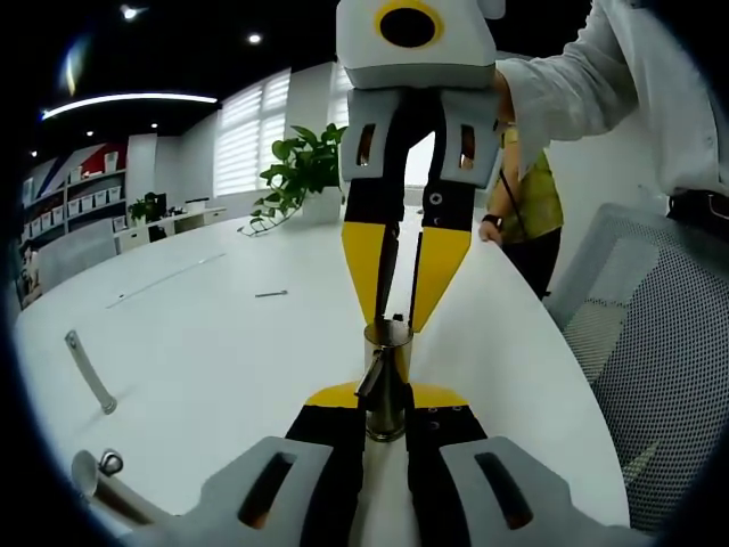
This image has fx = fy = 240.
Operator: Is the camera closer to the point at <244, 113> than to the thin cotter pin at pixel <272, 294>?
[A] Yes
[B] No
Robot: [B] No
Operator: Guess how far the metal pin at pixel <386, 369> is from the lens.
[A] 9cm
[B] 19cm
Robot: [A] 9cm
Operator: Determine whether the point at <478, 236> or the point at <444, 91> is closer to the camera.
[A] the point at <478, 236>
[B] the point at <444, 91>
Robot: [B] the point at <444, 91>
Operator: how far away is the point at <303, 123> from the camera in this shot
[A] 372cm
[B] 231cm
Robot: [B] 231cm
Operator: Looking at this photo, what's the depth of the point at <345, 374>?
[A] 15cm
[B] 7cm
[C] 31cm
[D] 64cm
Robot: [A] 15cm
